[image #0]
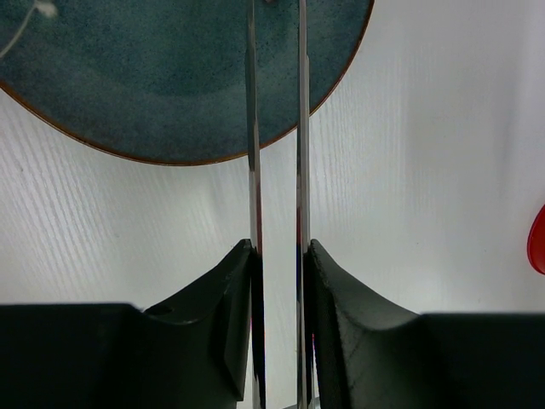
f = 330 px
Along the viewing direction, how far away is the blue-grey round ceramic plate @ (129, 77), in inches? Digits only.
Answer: 7.0
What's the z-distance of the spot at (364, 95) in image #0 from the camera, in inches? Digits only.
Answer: 8.9
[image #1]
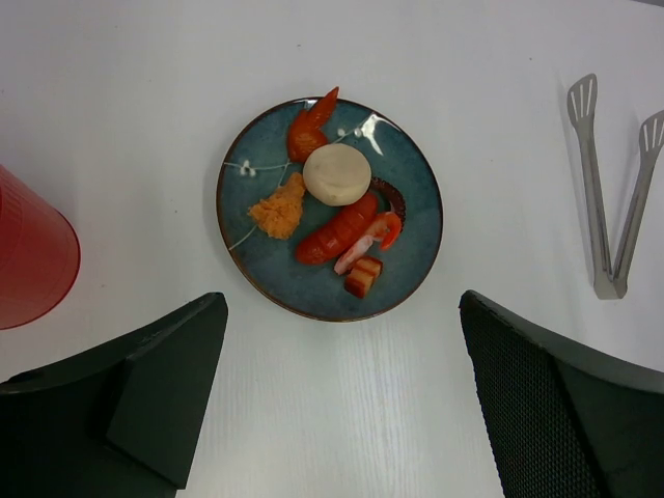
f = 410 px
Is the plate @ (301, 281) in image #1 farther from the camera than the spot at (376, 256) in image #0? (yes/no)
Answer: Yes
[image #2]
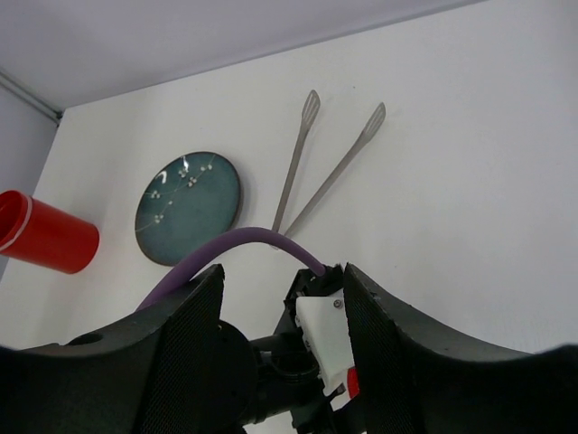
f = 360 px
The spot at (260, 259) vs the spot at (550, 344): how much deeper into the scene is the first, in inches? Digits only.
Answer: 6.4
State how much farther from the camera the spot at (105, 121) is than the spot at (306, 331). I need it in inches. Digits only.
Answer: 22.9
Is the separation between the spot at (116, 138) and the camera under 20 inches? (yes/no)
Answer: No
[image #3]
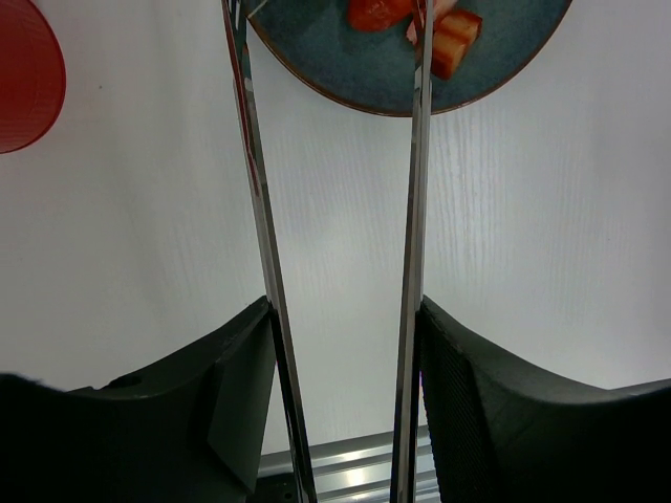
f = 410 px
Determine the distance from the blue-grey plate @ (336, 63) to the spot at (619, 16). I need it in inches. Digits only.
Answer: 7.7
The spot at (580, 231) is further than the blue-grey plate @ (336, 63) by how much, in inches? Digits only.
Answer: 2.8
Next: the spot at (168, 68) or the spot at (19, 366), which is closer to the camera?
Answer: spot at (168, 68)
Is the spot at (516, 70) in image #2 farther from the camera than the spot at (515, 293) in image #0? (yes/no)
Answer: Yes
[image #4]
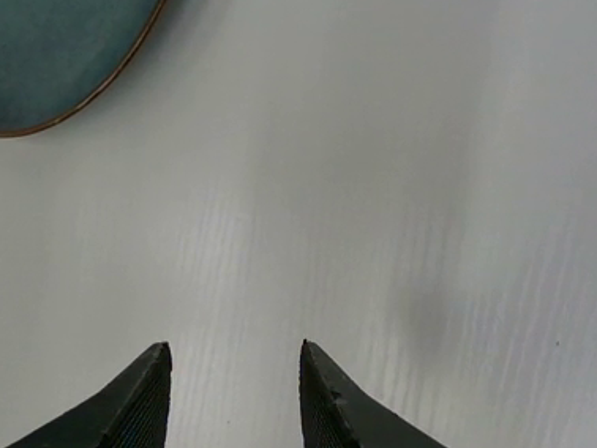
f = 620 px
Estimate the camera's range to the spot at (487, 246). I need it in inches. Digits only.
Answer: 9.4
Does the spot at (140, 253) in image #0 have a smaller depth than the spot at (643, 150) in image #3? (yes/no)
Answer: Yes
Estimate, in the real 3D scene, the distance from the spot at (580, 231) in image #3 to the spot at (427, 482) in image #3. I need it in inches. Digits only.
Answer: 10.2
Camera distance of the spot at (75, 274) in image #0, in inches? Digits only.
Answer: 8.8
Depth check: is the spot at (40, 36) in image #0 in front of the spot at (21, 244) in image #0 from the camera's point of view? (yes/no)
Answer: Yes
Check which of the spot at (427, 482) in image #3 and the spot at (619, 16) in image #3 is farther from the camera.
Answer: spot at (427, 482) in image #3
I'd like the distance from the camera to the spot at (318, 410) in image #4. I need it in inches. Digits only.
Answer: 4.3
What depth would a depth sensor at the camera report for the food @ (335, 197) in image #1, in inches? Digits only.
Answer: 13.4
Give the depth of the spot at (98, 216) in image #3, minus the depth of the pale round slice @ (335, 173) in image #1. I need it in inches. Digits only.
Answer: -2.7
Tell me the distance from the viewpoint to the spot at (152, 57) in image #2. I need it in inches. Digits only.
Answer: 29.3
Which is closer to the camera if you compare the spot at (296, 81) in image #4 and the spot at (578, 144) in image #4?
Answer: spot at (578, 144) in image #4
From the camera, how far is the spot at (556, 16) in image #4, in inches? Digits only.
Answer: 9.3
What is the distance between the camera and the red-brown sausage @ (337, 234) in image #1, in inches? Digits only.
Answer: 13.8
